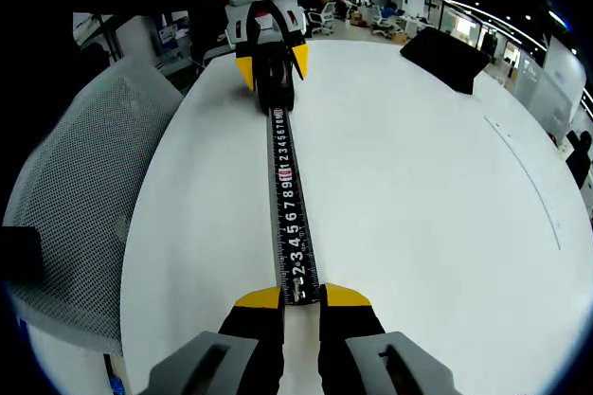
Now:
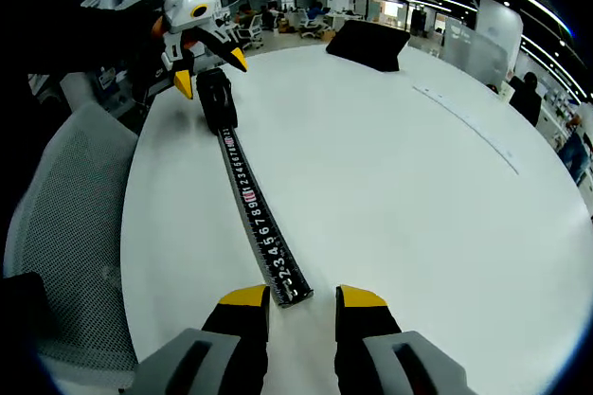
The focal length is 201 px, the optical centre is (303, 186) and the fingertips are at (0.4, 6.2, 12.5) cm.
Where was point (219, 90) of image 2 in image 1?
[278, 65]
